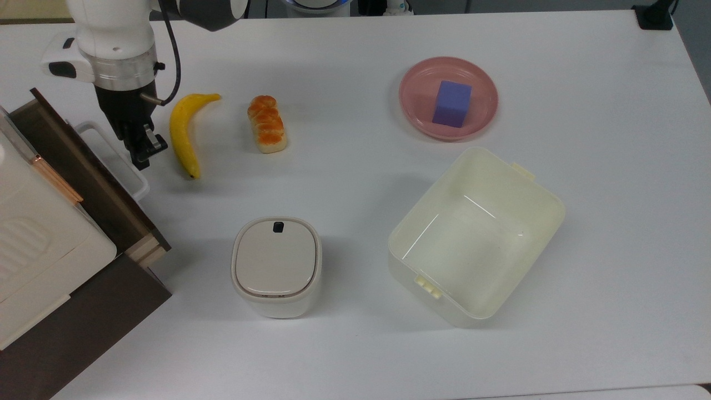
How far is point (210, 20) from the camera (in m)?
0.60
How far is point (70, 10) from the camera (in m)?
0.54
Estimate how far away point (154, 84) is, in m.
0.65
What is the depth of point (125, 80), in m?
0.60
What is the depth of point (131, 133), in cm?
69.2
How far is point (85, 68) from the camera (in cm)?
58.5
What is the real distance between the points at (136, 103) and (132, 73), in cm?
5.3
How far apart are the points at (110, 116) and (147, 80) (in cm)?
7.9
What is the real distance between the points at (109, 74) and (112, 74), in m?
0.003
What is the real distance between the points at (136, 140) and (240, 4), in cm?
24.9
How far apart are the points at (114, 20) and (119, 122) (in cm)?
19.4
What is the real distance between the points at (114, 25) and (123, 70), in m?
0.06
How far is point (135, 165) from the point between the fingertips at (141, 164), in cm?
1.4
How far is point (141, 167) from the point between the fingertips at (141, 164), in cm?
1.6
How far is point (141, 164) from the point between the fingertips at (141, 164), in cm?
2.1
